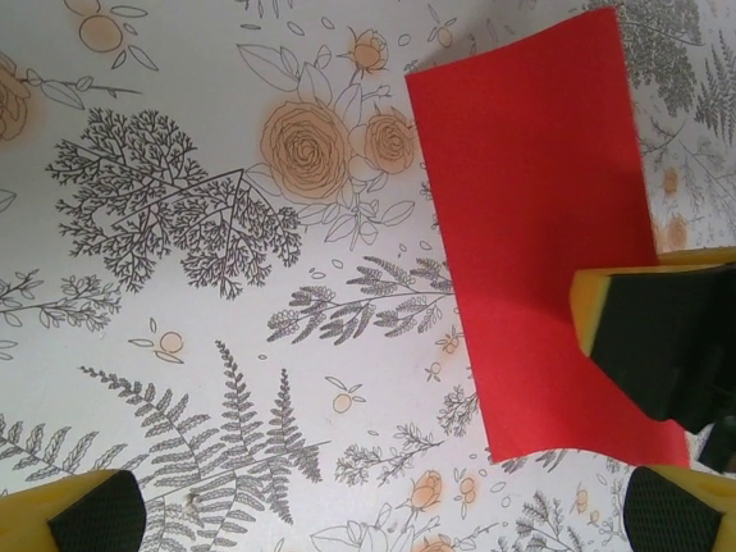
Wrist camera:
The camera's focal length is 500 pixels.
lateral and vertical fingertip move to the red sheet near (535, 229): 2.9 inches to the right, then 0.1 inches up
camera range to the red sheet near (535, 229): 9.2 inches
